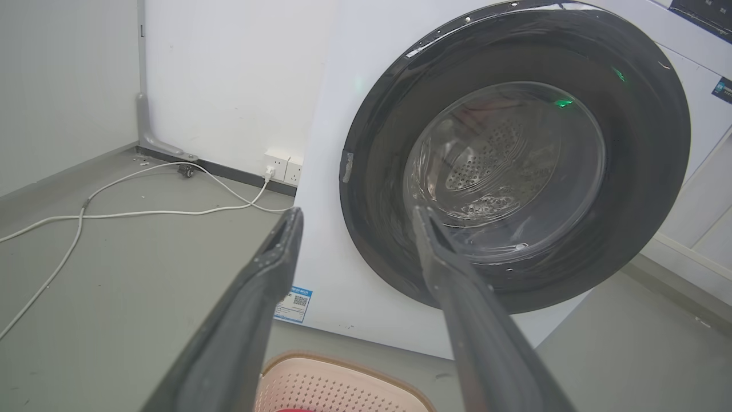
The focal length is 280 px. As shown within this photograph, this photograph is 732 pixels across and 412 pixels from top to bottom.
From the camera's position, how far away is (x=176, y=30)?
2.877 feet

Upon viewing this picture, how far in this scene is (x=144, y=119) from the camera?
102.9 cm

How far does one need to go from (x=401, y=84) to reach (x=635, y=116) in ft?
1.033

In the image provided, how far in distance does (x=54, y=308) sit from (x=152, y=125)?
0.747 metres

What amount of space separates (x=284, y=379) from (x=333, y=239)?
0.248 m

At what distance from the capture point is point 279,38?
87.8 centimetres

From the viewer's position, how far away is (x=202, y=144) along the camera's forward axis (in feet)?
3.597

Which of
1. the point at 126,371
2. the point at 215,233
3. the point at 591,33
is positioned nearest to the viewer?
the point at 591,33

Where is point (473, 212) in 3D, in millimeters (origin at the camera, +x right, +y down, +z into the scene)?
(199, 28, 514)

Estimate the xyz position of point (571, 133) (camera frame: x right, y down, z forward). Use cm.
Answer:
(30.7, -9.5, 40.9)

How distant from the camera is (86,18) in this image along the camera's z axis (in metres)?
0.683

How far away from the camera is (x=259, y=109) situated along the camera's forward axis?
1007mm

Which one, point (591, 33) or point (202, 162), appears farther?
point (202, 162)

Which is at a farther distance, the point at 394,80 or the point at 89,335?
the point at 89,335

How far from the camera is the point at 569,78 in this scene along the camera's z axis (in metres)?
0.351

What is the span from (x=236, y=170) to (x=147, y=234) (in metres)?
0.428

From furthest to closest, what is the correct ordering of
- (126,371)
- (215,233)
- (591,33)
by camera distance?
(215,233) > (126,371) > (591,33)

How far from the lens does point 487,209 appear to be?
1.674 feet

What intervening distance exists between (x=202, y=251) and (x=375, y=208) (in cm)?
61.5

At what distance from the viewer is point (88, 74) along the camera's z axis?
2.484 feet

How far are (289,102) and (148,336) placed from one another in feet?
2.551

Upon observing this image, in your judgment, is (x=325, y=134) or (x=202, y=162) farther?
(x=202, y=162)

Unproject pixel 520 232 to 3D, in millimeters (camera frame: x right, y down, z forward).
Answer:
(281, 63, 505)
